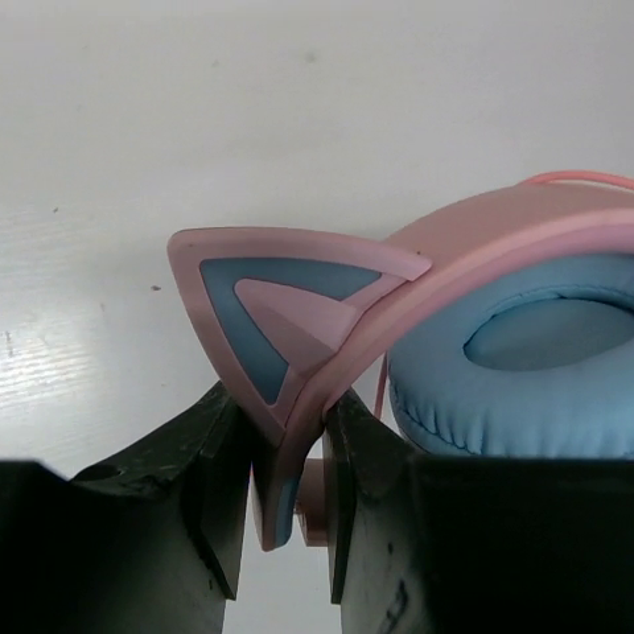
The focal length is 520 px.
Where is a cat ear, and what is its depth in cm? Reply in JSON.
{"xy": [275, 297], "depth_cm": 10.2}
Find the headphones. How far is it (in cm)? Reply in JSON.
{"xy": [544, 317], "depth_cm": 12.6}
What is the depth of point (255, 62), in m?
0.409
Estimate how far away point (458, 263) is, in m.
0.101
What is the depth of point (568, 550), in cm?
3.1
